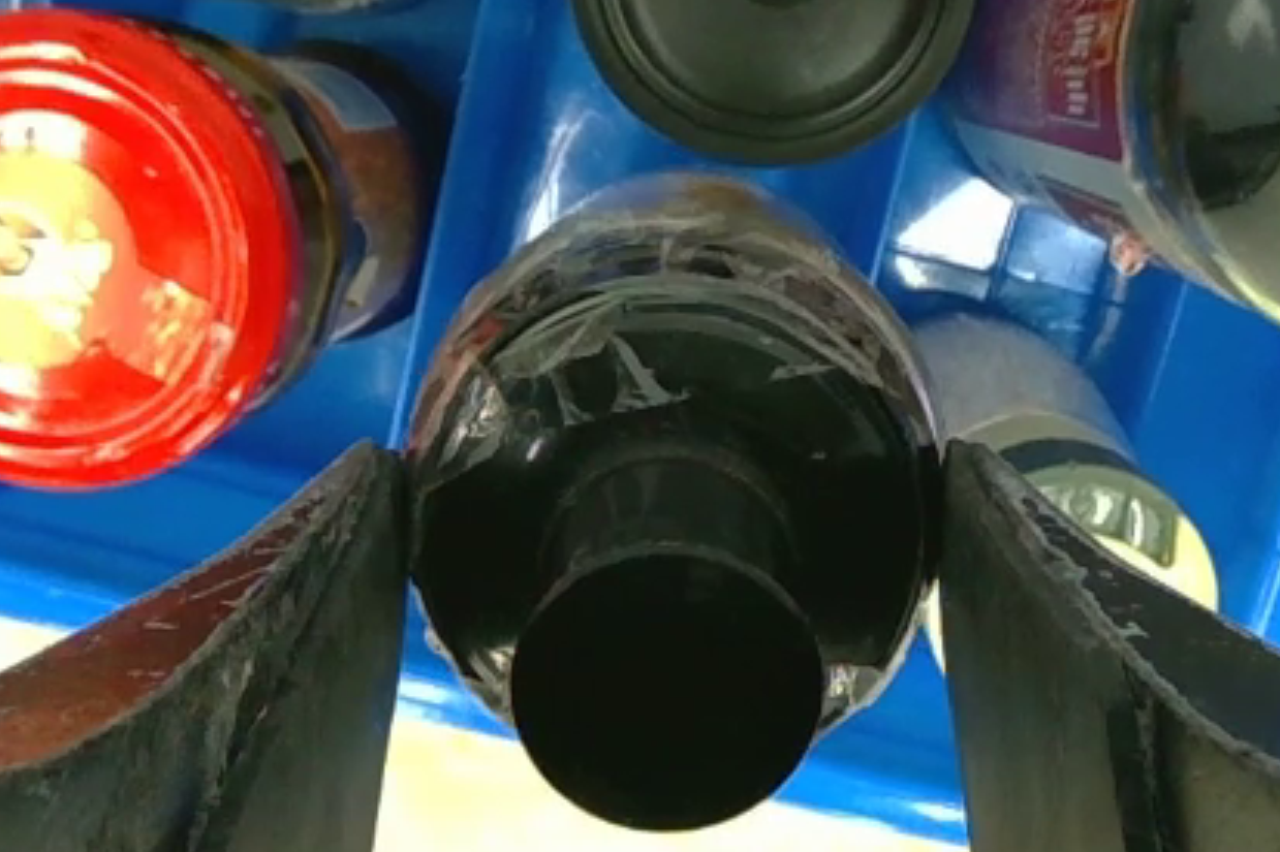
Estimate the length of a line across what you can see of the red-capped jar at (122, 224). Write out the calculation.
True size ≈ 6.4 cm
Edges: (78, 484), (156, 26)
Size in pixels = √((156 − 78)² + (484 − 26)²) = 465 px
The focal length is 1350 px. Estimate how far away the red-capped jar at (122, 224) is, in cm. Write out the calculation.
Depth = focal length × true size / size in pixels = 1350 × 6.4 / 465 = 18.6 cm
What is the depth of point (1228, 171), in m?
0.144
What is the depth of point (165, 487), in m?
0.293
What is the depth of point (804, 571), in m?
0.135
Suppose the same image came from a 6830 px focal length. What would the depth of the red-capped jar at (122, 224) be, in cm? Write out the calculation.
Depth = focal length × true size / size in pixels = 6830 × 6.4 / 465 = 94.0 cm
